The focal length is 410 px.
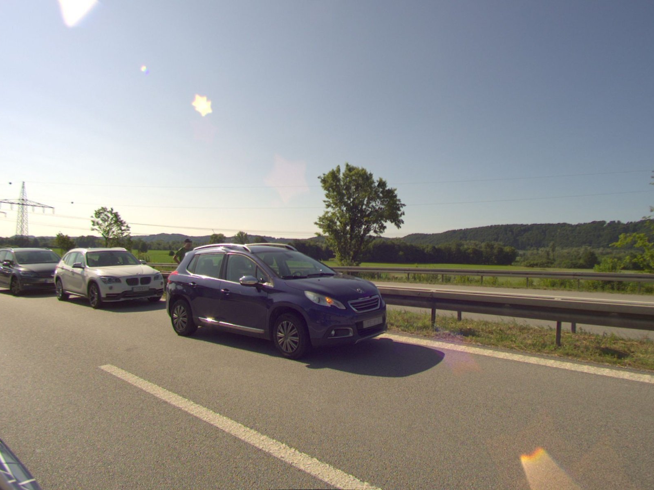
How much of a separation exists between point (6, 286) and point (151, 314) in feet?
28.8

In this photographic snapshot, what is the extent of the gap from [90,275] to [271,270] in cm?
713

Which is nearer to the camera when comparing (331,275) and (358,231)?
(331,275)

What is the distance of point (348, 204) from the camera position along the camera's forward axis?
30516mm

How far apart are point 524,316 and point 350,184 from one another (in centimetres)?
2456

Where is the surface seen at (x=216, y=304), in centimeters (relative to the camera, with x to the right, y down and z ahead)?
(-172, 89, 626)

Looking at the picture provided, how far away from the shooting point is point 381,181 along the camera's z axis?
30.9 m

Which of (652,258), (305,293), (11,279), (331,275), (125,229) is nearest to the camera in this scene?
(305,293)

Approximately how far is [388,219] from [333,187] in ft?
15.4

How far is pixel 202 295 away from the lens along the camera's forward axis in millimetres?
6535

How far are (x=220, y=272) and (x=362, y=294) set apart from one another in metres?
2.87

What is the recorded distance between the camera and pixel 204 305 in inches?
253

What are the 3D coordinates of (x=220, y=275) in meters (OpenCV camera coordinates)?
(-1.88, 0.52, 7.17)

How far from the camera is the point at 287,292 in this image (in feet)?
18.0

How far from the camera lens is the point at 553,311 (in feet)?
19.0

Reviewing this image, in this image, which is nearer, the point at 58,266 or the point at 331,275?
the point at 331,275

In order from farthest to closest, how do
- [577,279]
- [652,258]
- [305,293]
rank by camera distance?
[652,258]
[577,279]
[305,293]

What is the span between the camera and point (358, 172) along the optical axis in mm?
31176

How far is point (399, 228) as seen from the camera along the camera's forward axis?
31.2 m

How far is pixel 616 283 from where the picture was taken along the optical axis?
18.8 meters

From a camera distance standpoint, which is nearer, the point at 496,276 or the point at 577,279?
the point at 577,279

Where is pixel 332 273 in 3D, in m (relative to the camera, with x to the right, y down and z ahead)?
(0.09, 0.43, 6.34)

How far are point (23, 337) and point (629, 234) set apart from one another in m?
23.8
